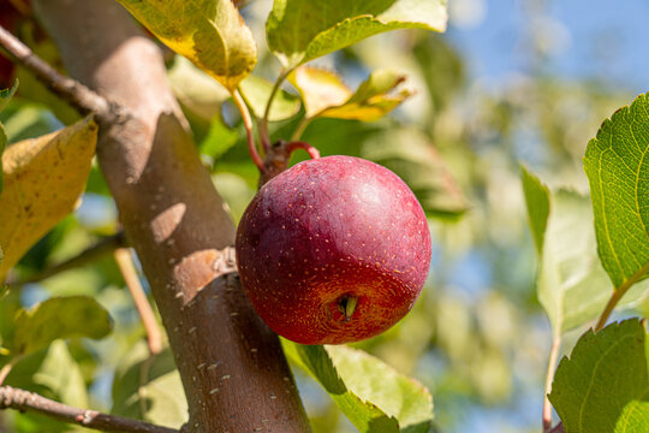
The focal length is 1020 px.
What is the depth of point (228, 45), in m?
0.373
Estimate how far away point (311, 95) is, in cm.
43.2
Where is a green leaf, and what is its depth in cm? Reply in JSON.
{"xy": [343, 99], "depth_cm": 44.3}
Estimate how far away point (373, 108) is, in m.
0.423
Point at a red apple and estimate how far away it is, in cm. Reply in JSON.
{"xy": [333, 251], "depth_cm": 33.0}
